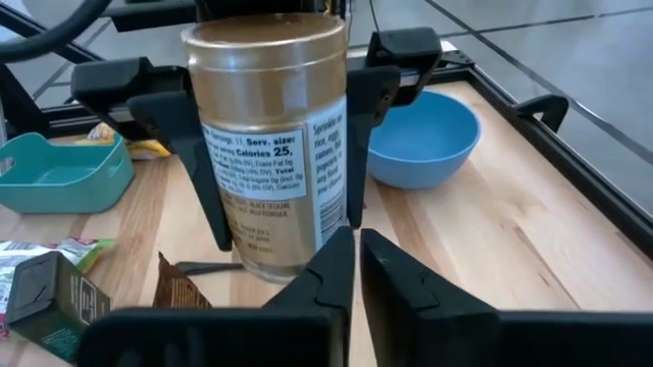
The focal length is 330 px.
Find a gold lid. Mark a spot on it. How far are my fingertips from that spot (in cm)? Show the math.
Where the fingertips would meet: pixel (359, 242), depth ≈ 10.9 cm
Gold lid: pixel (270, 41), depth ≈ 10.0 cm
Ahead = object depth - fingertip depth = 10.0 - 10.9 = -0.9 cm
Right of the fingertips ≈ -2.7 cm
Down from the fingertips ≈ -6.2 cm
Total distance = √(ahead² + right² + down²) = √((-0.9)² + (-2.7)² + (-6.2)²) = 6.8 cm
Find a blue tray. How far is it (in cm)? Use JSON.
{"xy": [51, 173], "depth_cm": 46.4}
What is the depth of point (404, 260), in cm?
7.9
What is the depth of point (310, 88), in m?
0.110
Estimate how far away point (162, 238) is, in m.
0.375
